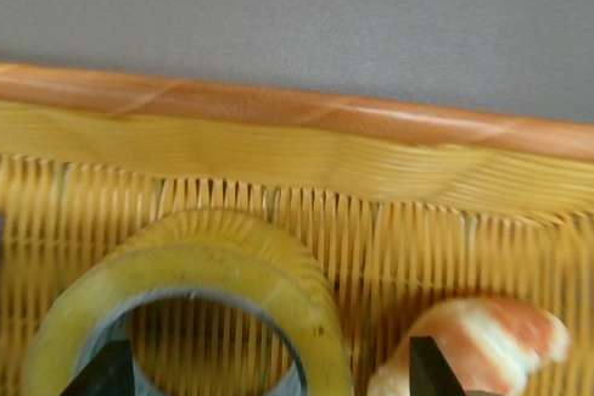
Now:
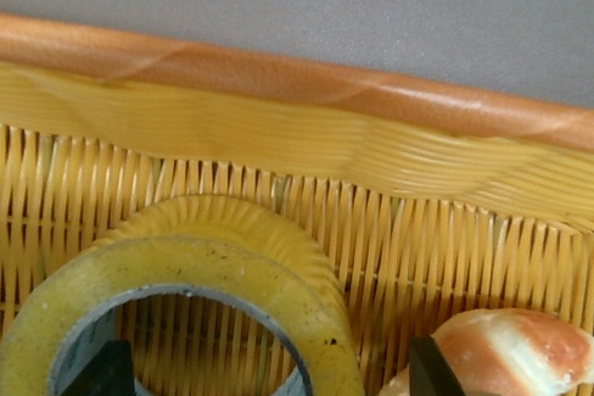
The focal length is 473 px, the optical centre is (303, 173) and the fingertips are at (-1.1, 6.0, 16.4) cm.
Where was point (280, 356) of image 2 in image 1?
[279, 353]
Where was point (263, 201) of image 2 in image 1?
[256, 212]
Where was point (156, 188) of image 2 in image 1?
[159, 205]
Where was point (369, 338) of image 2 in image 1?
[359, 332]
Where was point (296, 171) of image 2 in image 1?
[283, 183]
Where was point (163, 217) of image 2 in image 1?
[166, 231]
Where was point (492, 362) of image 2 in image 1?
[466, 344]
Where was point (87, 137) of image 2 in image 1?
[95, 163]
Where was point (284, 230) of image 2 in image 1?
[275, 237]
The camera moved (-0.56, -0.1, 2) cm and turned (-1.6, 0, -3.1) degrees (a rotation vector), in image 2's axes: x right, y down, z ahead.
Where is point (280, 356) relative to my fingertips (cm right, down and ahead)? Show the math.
In image 1: (279, 353)
Lens distortion: small
Corrected for the turn = (279, 353) rotated by (1.6, 0, 3.1) degrees = (270, 337)
Disparity in y = 337 - 356 = -19 px
Pixels from centre = 337 - 173 = 164 px
Depth = (focal length · move down - pixels from centre · move ahead) / disparity = (473 · (-0.1) - 164 · 2) / (-19) = (-47.3 - 328) / (-19) = -375.3 / (-19) = 19.8 cm
Right of the camera = (x - centre x) · depth / focal length = (280 - 303) · 19.8 / 473 = -1.0 cm
Down from the camera = (y - centre y) · depth / focal length = (356 - 173) · 19.8 / 473 = 7.7 cm
From the fingertips = (right, down, depth) - fingertips = (-1.0, 7.7, 19.8) - (-1.1, 6.0, 16.4) = (0.1, 1.7, 3.4) cm
Between the fingers? no
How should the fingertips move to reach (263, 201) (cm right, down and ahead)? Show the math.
In image 1: (256, 212)
Lens distortion: small
Corrected for the turn = (256, 212) rotated by (1.6, 0, 3.1) degrees = (254, 196)
Disparity in x = 254 - 263 = -9 px, too small to triangulate
Depth by eye ≈ 17.8 cm
Right of the camera = (x - centre x) · depth / focal length = (263 - 303) · 17.8 / 473 = -1.5 cm
Down from the camera = (y - centre y) · depth / focal length = (201 - 173) · 17.8 / 473 = 1.1 cm
From the fingertips = (right, down, depth) - fingertips = (-1.5, 1.1, 17.8) - (-1.1, 6.0, 16.4) = (-0.4, -4.9, 1.4) cm
Between the fingers? no
